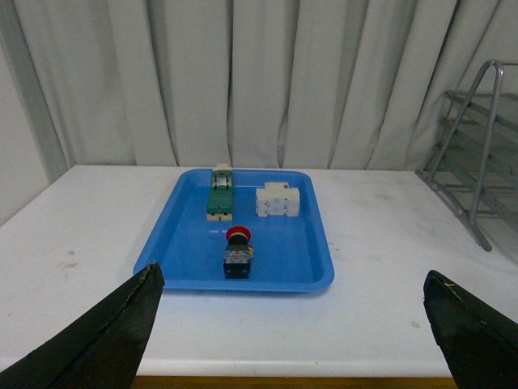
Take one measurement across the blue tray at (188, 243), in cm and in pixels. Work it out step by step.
True size ≈ 26.2 cm
Edge pixels: (154, 228), (324, 232)
Apparent size = √((324 - 154)² + (232 - 228)²) = 170 px
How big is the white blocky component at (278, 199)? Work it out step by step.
True size ≈ 7.6 cm
Edge pixels: (256, 199), (299, 199)
Apparent size = 299 - 256 = 43 px
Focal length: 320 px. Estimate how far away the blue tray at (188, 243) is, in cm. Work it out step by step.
Distance = focal length · true size / apparent size = 320 · 26.2 / 170 = 49.3 cm
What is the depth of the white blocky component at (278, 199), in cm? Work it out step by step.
Distance = focal length · true size / apparent size = 320 · 7.6 / 43 = 56.6 cm
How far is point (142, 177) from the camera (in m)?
0.713
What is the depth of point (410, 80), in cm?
62.5
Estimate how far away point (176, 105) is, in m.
0.672
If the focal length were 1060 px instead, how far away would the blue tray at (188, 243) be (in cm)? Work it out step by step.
Distance = focal length · true size / apparent size = 1060 · 26.2 / 170 = 163.4 cm
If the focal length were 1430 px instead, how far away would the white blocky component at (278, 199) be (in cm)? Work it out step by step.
Distance = focal length · true size / apparent size = 1430 · 7.6 / 43 = 252.7 cm
